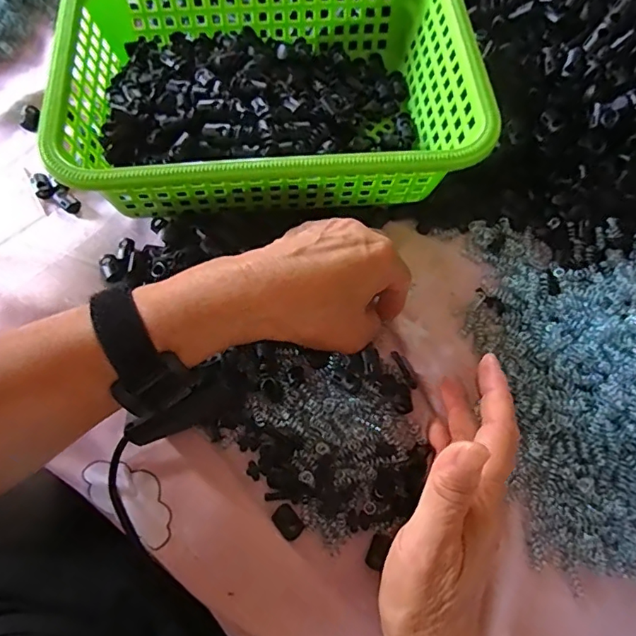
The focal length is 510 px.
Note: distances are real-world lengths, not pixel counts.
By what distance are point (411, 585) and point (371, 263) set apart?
0.162 meters

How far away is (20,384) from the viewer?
0.224m

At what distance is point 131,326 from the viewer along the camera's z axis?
0.241 meters

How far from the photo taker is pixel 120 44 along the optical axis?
427 millimetres

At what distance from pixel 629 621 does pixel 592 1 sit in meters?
0.415

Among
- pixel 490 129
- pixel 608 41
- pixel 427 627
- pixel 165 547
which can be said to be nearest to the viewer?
pixel 427 627

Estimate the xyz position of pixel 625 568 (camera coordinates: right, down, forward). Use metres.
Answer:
(0.182, 0.149, 0.305)

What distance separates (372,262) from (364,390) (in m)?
0.095

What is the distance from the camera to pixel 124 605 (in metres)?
0.310

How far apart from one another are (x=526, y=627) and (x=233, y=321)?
24.2cm

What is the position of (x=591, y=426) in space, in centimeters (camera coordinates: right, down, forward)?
(17.1, 6.8, 32.4)

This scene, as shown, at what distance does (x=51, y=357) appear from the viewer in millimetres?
229

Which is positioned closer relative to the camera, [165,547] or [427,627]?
[427,627]

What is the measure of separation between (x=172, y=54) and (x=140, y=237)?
0.154 meters

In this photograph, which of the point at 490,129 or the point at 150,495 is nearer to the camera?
the point at 150,495

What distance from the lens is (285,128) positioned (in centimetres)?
37.5

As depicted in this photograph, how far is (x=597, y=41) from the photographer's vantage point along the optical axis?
1.259 feet

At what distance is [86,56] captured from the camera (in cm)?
37.9

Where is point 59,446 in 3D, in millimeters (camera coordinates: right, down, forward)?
(-135, 67, 255)

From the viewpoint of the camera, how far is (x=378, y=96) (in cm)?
44.3

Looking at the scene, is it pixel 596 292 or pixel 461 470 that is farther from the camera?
pixel 596 292

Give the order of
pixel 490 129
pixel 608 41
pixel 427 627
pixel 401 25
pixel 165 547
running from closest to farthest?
pixel 427 627 < pixel 165 547 < pixel 490 129 < pixel 608 41 < pixel 401 25

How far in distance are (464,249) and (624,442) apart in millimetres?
172
